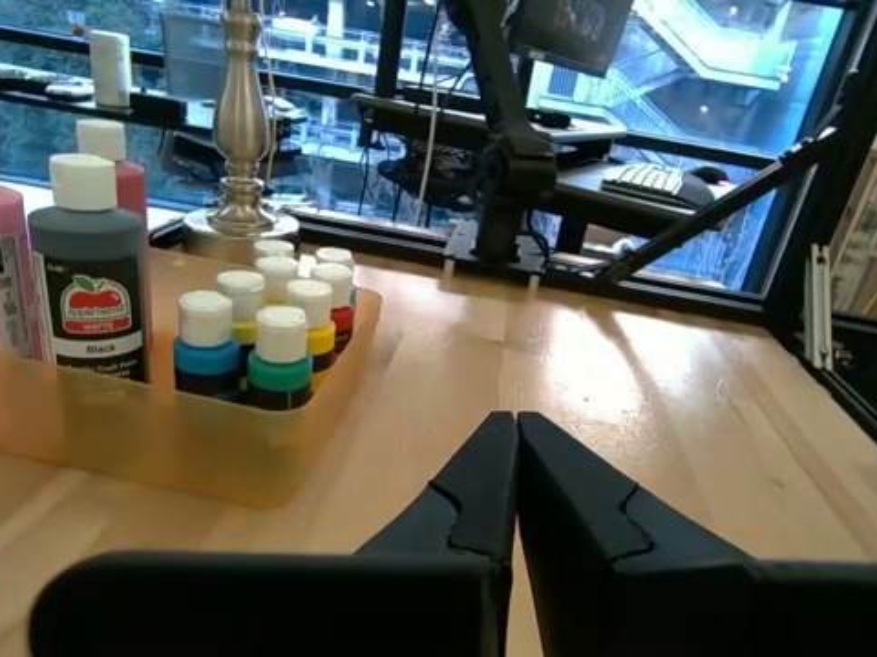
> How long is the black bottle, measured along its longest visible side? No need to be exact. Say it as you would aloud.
One hundred eight millimetres.
